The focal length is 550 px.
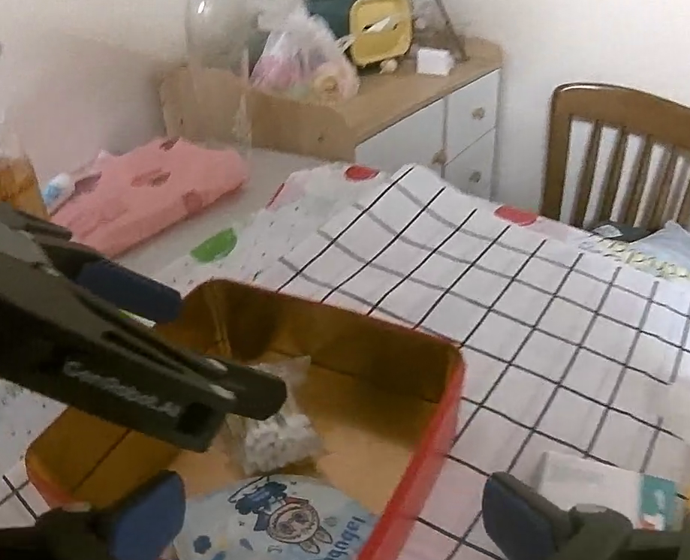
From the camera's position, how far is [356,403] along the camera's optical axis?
1.156 feet

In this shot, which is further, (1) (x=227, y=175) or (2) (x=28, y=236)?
(1) (x=227, y=175)

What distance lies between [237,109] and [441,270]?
39.3 centimetres

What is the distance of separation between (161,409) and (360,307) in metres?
0.31

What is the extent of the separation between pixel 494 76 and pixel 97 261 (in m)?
1.03

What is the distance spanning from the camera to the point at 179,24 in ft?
2.68

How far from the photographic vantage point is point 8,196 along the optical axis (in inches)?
14.36

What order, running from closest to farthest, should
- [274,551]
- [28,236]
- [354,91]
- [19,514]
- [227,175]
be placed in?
[28,236], [274,551], [19,514], [227,175], [354,91]

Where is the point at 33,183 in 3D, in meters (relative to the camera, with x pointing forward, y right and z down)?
(0.385, -0.241, -0.082)

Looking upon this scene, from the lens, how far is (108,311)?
0.15 metres

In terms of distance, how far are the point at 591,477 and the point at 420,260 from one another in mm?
258

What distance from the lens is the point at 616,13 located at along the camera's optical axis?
0.92 m

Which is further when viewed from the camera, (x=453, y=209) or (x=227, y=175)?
(x=227, y=175)

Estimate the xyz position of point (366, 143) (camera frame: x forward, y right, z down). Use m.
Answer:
(0.709, 0.027, -0.176)

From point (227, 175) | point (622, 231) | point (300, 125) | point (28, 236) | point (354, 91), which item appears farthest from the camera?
point (622, 231)

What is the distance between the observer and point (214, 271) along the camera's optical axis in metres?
0.49

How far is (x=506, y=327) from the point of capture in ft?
1.36

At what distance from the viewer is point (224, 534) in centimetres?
26.0

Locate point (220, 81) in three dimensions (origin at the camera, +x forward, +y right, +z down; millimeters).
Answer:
(714, -166, -272)

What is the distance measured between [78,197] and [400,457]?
1.745 ft

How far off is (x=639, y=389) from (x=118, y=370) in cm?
35.1

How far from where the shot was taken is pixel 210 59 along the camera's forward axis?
0.74 meters

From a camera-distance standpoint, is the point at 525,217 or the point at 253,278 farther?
the point at 525,217
